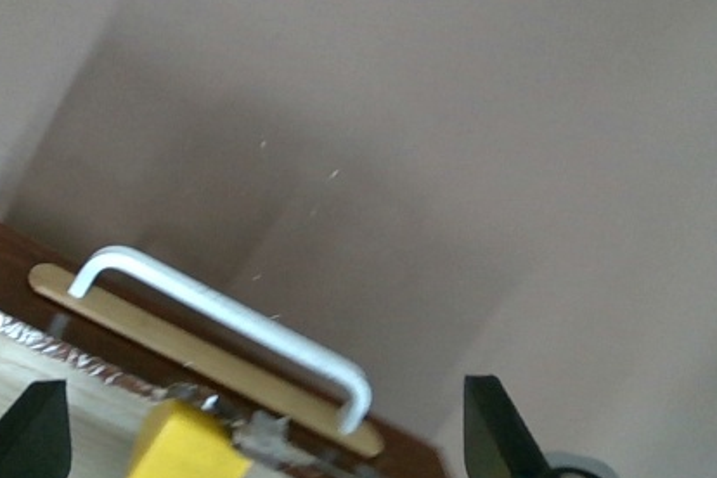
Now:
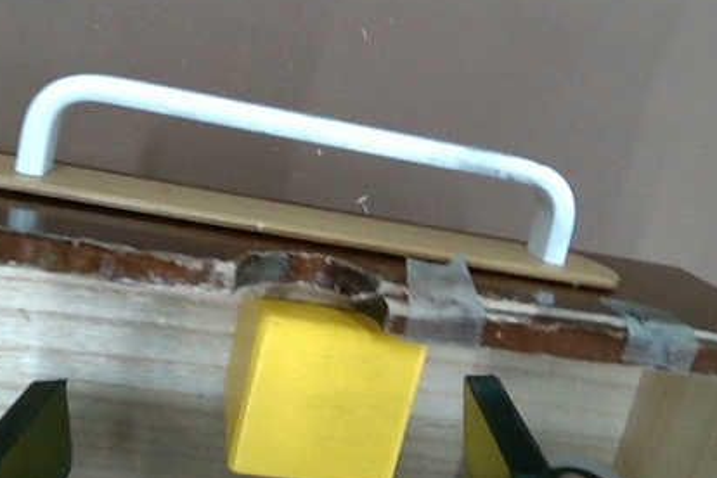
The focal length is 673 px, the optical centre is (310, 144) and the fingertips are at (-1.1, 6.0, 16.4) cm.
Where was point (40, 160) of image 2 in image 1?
[84, 289]
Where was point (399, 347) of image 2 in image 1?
[238, 452]
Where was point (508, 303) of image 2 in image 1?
[300, 453]
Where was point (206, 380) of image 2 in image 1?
[129, 421]
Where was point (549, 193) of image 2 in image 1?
[353, 394]
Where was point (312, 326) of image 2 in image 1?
[196, 426]
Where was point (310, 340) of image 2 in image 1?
[192, 433]
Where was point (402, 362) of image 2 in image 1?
[237, 461]
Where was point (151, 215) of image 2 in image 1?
[130, 340]
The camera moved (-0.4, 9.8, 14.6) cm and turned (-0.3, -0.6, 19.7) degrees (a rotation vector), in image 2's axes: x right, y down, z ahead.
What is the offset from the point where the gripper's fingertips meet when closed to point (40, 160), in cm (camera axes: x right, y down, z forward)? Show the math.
Match in image 1: (84, 289)
Lens distortion: small
Without the rotation = (84, 289) rotated by (0.3, 0.6, -19.7) degrees = (153, 351)
Parallax in y = 351 − 160 = 191 px
Pixels from centre = 351 − 144 = 207 px
Depth = (focal length × move down − pixels from centre × move ahead) ÷ parallax = (673 × 9.8 − 207 × 14.6) ÷ 191 = (6595.4 − 3022.2) ÷ 191 = 3573.2 ÷ 191 = 18.7 cm
Right of the camera = (x − centre x) × depth ÷ focal length = (40 − 310) × 18.7 ÷ 673 = -7.5 cm
Down from the camera = (y − centre y) × depth ÷ focal length = (160 − 144) × 18.7 ÷ 673 = 0.4 cm
Offset = (right, down, depth) − fingertips = (-7.5, 0.4, 18.7) − (-1.1, 6.0, 16.4) = (-6.4, -5.6, 2.3) cm
Is that point where the fingertips would close? no
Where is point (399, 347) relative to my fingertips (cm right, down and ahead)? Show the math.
Match in image 1: (238, 452)
Lens distortion: small
Without the rotation = (238, 452) rotated by (0.3, 0.6, -19.7) degrees = (352, 453)
Parallax in y = 453 − 347 = 106 px
Pixels from centre = 453 − 144 = 309 px
Depth = (focal length × move down − pixels from centre × move ahead) ÷ parallax = (673 × 9.8 − 309 × 14.6) ÷ 106 = (6595.4 − 4511.4) ÷ 106 = 2084 ÷ 106 = 19.7 cm
Right of the camera = (x − centre x) × depth ÷ focal length = (399 − 310) × 19.7 ÷ 673 = 2.6 cm
Down from the camera = (y − centre y) × depth ÷ focal length = (347 − 144) × 19.7 ÷ 673 = 5.9 cm
Offset = (right, down, depth) − fingertips = (2.6, 5.9, 19.7) − (-1.1, 6.0, 16.4) = (3.7, -0.1, 3.3) cm
Is that point where the fingertips would close? no
